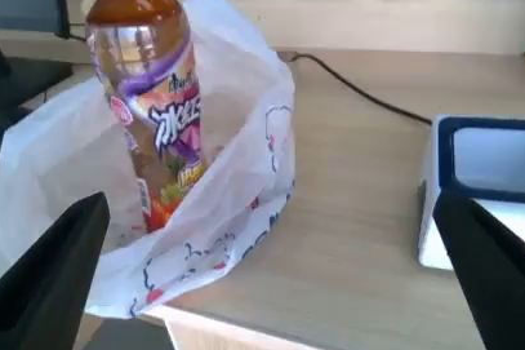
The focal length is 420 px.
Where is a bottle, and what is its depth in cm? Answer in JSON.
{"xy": [139, 43], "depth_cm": 22.7}
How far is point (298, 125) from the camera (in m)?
0.477
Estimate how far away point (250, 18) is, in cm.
64.6
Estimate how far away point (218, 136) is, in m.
0.441
